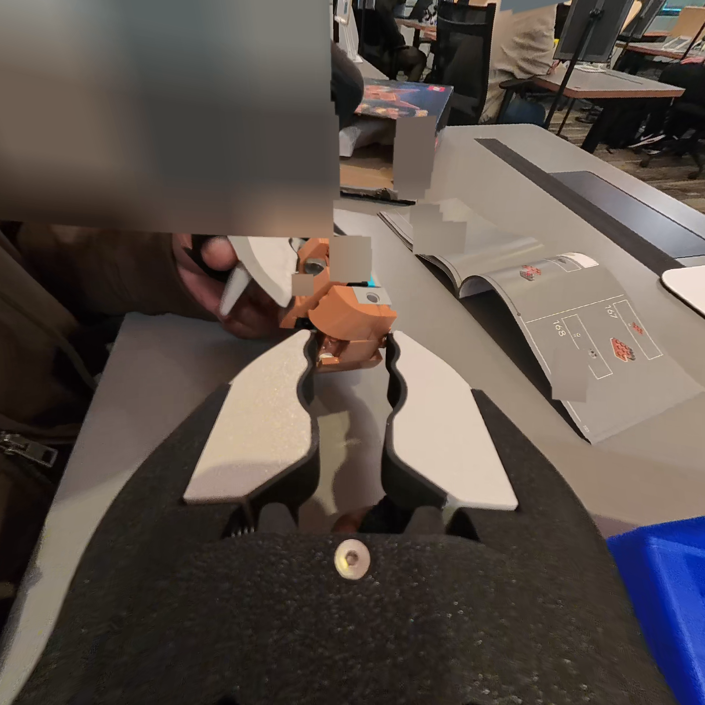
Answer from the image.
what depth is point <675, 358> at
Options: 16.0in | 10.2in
10.2in
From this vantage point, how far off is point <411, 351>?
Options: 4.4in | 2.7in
4.4in
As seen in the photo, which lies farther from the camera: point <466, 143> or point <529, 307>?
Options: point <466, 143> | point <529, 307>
point <466, 143>
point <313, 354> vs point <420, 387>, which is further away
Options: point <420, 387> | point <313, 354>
point <313, 354>
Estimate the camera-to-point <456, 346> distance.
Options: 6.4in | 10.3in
10.3in
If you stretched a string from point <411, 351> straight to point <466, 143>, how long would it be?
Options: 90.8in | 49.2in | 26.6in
26.6in
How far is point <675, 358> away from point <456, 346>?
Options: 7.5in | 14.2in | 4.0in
7.5in
